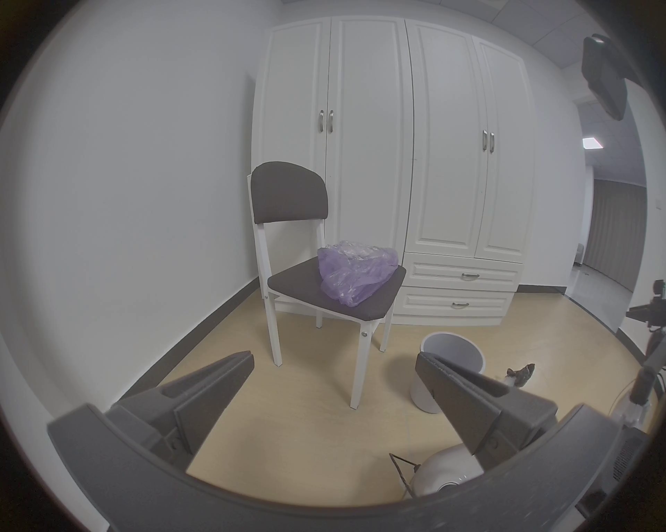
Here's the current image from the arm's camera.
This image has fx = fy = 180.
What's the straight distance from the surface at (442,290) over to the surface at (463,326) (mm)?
337 mm
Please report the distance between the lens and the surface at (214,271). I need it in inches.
35.5 in
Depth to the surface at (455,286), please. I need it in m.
0.860 m
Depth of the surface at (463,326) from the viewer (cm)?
93.7 cm
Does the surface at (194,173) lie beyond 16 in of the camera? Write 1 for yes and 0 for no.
1
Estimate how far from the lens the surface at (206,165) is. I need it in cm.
72.4 cm
